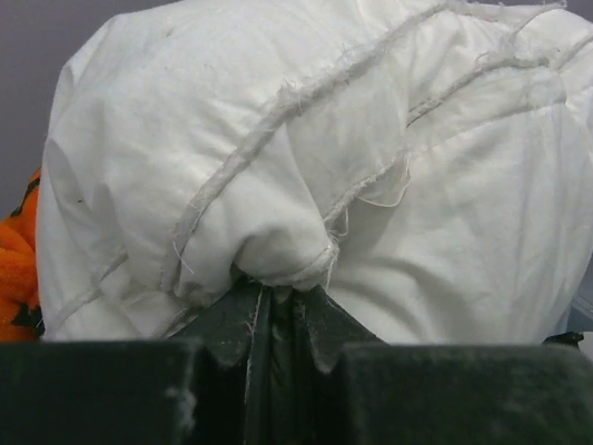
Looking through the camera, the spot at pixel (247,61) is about 0.122 m away.
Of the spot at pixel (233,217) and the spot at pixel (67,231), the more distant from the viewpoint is the spot at pixel (67,231).
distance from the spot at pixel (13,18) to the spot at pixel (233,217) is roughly 0.528 m
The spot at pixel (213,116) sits 0.111 m from the camera.
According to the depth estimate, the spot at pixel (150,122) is 0.111 m from the camera.
